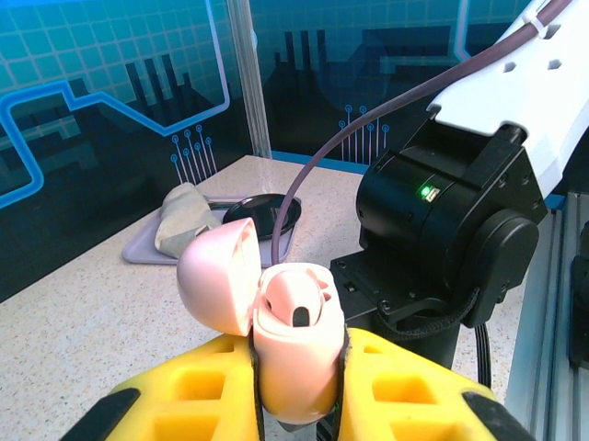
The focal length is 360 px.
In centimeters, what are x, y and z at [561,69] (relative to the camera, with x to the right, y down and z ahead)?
(11.8, -6.6, 15.6)

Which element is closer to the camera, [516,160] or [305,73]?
[516,160]

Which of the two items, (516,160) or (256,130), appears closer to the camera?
(516,160)

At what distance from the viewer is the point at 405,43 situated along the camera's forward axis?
701 mm

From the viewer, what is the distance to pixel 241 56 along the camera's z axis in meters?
0.896

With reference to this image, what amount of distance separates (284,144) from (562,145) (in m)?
0.872

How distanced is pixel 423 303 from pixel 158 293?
47.9cm

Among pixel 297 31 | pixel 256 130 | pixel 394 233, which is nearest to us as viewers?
pixel 394 233

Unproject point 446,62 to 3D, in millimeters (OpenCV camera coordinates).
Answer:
(290, -301, 677)

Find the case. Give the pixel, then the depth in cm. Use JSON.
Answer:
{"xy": [293, 349], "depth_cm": 7.1}

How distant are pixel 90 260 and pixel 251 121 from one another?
54.2cm

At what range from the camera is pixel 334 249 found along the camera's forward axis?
0.605 metres

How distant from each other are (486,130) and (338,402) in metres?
0.142

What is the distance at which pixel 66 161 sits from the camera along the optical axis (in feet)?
2.048

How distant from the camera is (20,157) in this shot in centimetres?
56.7

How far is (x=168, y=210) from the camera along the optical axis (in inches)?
27.28

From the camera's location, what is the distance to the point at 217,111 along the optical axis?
0.887 meters

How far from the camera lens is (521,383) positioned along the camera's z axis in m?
0.381
